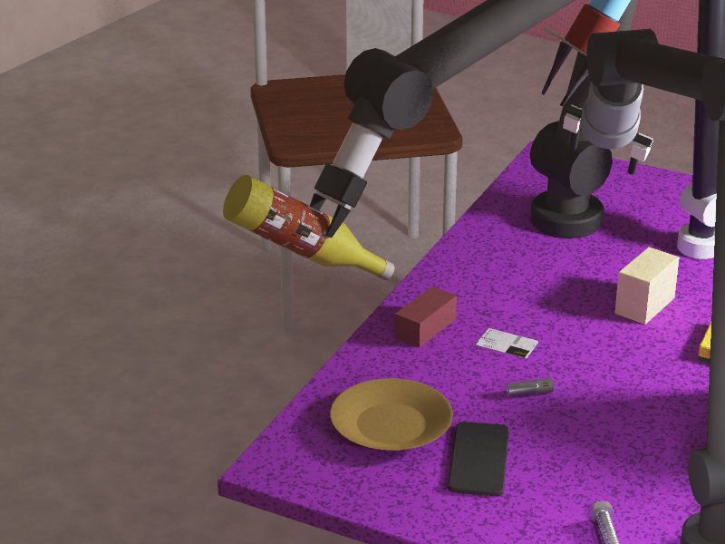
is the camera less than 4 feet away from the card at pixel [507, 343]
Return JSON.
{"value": false}
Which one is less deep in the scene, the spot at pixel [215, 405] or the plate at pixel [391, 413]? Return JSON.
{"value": "plate at pixel [391, 413]"}
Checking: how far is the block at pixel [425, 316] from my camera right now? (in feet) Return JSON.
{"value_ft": 8.3}
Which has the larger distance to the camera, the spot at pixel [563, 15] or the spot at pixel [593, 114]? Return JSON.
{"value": "spot at pixel [563, 15]"}
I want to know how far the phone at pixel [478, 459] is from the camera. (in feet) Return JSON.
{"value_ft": 7.5}
